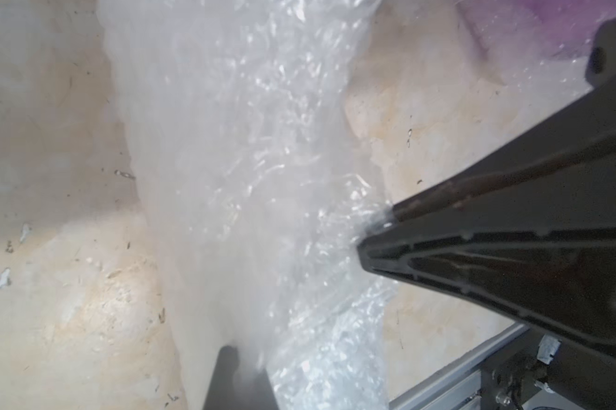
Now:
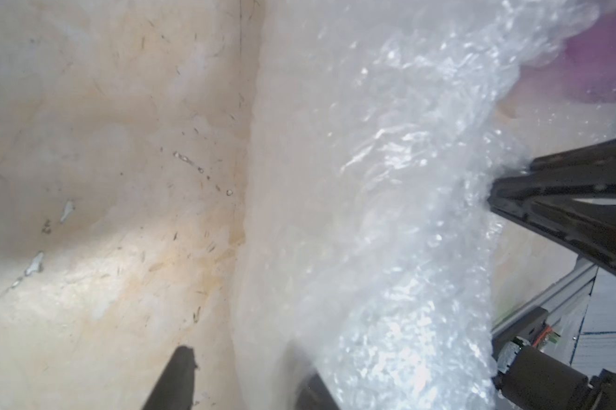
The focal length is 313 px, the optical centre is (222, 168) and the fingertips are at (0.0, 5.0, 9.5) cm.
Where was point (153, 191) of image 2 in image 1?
[100, 207]
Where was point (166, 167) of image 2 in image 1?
[110, 184]
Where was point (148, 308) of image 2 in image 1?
[113, 312]
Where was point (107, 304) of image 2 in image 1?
[73, 309]
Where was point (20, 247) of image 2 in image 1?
out of view
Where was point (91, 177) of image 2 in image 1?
[41, 201]
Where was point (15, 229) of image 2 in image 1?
out of view
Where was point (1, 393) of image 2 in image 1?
out of view
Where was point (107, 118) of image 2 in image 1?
[48, 150]
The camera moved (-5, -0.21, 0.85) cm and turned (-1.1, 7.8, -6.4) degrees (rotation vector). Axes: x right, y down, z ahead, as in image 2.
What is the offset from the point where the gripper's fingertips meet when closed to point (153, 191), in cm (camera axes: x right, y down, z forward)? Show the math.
In image 1: (100, 207)
Lens distortion: small
With the camera's turn undone = (100, 207) rotated by (1.1, -7.8, 6.4) degrees = (45, 186)
Disparity in x = 45 - 153 = -108 px
Pixels from centre = 45 - 222 = -177 px
Depth = (focal length · move right - pixels from centre · move ahead) / disparity = (313 · (-5) - (-177) · 0.85) / (-108) = (-1565 - (-150.45)) / (-108) = -1414.55 / (-108) = 13.1 cm
Right of the camera = (x - centre x) · depth / focal length = (153 - 222) · 13.1 / 313 = -2.9 cm
Down from the camera = (y - centre y) · depth / focal length = (191 - 168) · 13.1 / 313 = 1.0 cm
Offset = (right, down, depth) - fingertips = (-2.9, 1.0, 13.1) - (0.0, 5.0, 9.5) = (-2.9, -4.0, 3.6) cm
Is that point where the fingertips would close? no
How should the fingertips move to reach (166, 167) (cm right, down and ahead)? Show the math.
In image 1: (110, 184)
Lens distortion: small
With the camera's turn undone = (110, 184) rotated by (1.1, -7.8, 6.4) degrees = (58, 163)
Disparity in x = 58 - 166 = -108 px
Pixels from centre = 58 - 222 = -164 px
Depth = (focal length · move right - pixels from centre · move ahead) / disparity = (313 · (-5) - (-164) · 0.85) / (-108) = (-1565 - (-139.4)) / (-108) = -1425.6 / (-108) = 13.2 cm
Right of the camera = (x - centre x) · depth / focal length = (166 - 222) · 13.2 / 313 = -2.4 cm
Down from the camera = (y - centre y) · depth / focal length = (167 - 168) · 13.2 / 313 = 0.0 cm
Offset = (right, down, depth) - fingertips = (-2.4, 0.0, 13.2) - (0.0, 5.0, 9.5) = (-2.4, -5.0, 3.7) cm
Is that point where the fingertips would close? no
